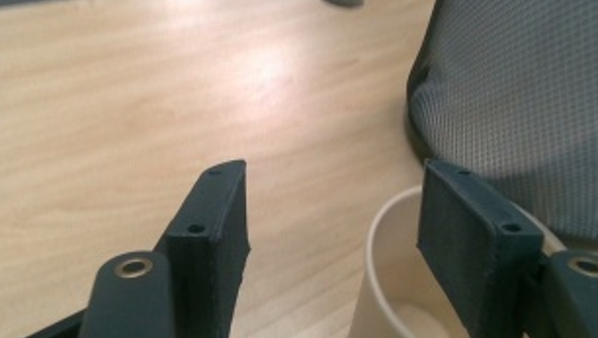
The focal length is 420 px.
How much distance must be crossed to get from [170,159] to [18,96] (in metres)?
0.122

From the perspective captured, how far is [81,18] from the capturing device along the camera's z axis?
14.30 inches

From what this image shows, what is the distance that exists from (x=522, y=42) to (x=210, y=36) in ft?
0.830

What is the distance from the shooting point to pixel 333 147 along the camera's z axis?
0.297 m

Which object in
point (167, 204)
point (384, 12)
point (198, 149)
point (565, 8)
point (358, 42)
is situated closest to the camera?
point (565, 8)

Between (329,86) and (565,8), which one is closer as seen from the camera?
(565,8)

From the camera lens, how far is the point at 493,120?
0.830ft

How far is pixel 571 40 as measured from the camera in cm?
20.2

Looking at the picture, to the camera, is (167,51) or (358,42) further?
(358,42)

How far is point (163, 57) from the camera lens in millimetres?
340

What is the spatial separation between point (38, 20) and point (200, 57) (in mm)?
144

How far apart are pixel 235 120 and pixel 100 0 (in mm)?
205

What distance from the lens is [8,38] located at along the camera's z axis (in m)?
0.329

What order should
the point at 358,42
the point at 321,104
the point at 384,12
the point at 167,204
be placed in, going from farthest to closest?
the point at 384,12
the point at 358,42
the point at 321,104
the point at 167,204

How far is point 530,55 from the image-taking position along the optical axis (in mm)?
221

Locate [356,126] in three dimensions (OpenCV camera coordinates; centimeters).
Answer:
(4.3, -3.2, 31.7)

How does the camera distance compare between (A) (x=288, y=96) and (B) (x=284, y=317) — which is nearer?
(B) (x=284, y=317)

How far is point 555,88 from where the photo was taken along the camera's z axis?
0.220 meters

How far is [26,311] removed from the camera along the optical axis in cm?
19.1

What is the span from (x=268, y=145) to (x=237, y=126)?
0.028 metres

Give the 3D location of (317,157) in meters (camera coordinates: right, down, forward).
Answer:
(0.012, -0.008, 0.288)

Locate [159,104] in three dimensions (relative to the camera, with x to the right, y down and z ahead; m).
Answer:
(-0.100, -0.046, 0.301)

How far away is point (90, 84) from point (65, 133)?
0.053 meters
